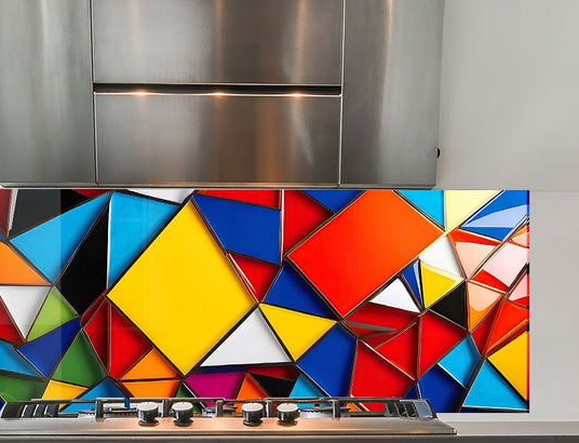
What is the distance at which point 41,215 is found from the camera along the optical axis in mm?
2026

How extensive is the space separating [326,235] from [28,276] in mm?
691

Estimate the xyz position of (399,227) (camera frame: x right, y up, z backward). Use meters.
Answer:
(0.25, -0.01, -2.09)

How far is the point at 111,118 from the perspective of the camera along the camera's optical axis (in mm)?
1927

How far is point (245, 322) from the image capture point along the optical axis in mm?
2045

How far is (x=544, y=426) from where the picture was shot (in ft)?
6.32

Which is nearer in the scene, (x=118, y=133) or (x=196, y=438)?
(x=196, y=438)

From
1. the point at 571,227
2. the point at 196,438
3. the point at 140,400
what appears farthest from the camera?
the point at 571,227

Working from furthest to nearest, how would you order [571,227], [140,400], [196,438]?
[571,227]
[140,400]
[196,438]

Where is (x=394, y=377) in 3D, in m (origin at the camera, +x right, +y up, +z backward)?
(0.24, -0.36, -2.06)

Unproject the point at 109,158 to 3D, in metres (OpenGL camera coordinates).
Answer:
(-0.39, 0.14, -1.94)

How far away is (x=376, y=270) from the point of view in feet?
6.83

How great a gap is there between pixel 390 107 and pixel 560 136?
437 mm

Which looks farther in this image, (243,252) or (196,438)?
(243,252)

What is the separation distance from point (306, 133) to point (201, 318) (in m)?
0.48

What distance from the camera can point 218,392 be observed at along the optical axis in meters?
2.03

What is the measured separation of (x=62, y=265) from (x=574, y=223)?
1.19 meters

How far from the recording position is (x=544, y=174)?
2.13 meters

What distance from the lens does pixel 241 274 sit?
205 cm

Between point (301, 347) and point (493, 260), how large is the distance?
48 centimetres

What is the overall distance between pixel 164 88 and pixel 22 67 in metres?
0.31

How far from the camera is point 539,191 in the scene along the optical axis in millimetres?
2126
